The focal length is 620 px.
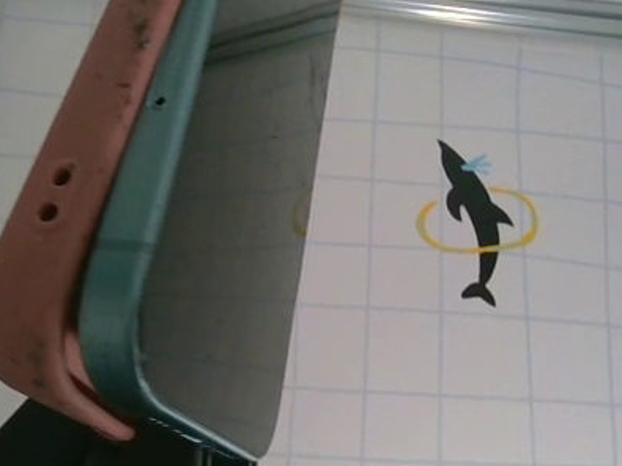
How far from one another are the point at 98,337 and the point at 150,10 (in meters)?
0.044

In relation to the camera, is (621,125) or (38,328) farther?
(621,125)

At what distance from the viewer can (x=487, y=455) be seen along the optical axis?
0.612m

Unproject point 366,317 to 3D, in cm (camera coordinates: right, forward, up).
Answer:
(5.6, 63.6, -8.8)

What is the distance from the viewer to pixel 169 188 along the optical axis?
0.074 m

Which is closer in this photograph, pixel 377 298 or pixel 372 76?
pixel 377 298

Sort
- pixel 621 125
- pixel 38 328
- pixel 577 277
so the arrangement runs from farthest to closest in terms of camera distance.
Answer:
pixel 621 125 > pixel 577 277 > pixel 38 328

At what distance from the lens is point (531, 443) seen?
62.3 cm

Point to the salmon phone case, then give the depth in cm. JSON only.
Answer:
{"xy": [66, 180], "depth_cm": 7.6}

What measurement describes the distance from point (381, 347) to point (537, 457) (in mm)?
192

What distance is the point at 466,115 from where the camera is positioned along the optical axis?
72.7 centimetres

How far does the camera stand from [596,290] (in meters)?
0.686

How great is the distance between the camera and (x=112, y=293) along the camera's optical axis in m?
0.068

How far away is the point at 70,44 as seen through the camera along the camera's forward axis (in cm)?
67.9

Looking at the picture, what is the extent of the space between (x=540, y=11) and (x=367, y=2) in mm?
201

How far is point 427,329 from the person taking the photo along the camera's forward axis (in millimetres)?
643

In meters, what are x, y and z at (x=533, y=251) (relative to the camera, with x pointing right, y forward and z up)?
(0.240, 0.688, -0.021)

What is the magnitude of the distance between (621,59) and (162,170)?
828 millimetres
